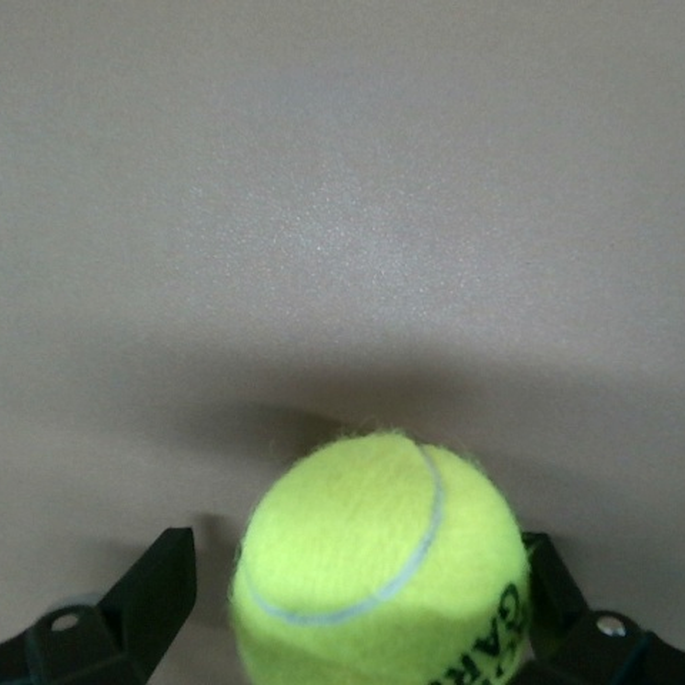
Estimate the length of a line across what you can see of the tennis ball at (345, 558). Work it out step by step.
True span ≈ 6.6 cm
Opposite edges: (239, 558), (527, 558)
Span in the image = 527 − 239 = 288 px
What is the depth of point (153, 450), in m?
0.159
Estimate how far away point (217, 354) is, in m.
0.159
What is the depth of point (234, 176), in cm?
15.8
